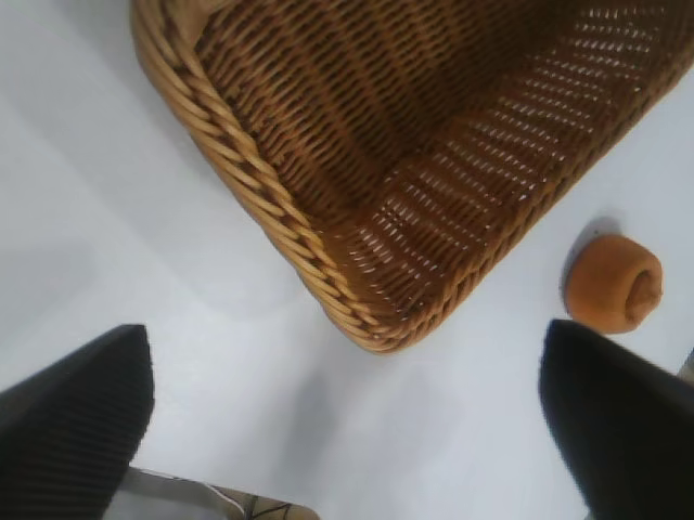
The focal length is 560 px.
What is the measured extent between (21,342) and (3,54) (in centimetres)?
11.9

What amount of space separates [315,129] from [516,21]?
141 mm

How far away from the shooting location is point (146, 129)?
0.800 ft

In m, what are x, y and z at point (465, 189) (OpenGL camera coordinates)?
(0.058, 0.030, -0.292)

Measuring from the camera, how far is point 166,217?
0.854 ft

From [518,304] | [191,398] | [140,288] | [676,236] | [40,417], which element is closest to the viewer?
[40,417]

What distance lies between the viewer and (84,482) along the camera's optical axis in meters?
0.096

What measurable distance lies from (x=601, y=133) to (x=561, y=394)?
205 mm

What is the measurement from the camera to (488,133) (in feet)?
1.019

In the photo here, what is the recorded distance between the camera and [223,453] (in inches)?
13.39

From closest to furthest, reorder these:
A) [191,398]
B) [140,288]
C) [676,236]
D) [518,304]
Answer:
[140,288] < [191,398] < [518,304] < [676,236]

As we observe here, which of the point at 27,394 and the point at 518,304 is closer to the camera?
the point at 27,394

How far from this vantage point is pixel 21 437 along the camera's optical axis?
0.253 ft

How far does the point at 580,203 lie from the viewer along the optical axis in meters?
0.447

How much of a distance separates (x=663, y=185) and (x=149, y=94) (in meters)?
0.447

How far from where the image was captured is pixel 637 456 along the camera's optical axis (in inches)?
3.53

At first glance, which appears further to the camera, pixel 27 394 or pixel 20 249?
pixel 20 249

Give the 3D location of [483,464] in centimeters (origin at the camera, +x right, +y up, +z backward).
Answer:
(11.5, -19.4, -50.0)

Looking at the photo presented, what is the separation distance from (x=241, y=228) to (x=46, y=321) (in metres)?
0.095

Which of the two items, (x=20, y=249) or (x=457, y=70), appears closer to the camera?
(x=20, y=249)

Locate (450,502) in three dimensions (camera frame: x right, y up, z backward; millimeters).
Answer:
(85, -225, -493)

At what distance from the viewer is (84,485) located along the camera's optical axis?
0.313ft

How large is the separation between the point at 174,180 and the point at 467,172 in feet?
0.489
